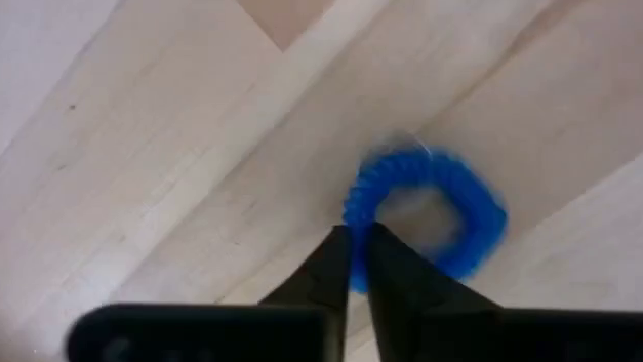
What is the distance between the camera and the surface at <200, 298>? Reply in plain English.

The z-distance from the camera to the surface at <200, 298> is 132 mm.

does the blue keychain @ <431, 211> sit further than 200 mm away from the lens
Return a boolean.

false

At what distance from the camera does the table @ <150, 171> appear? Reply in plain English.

Measured from the camera, the table @ <150, 171> is 124 mm away.

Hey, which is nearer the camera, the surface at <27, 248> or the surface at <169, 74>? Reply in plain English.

Out of the surface at <27, 248> and the surface at <169, 74>, closest to the camera is the surface at <169, 74>.

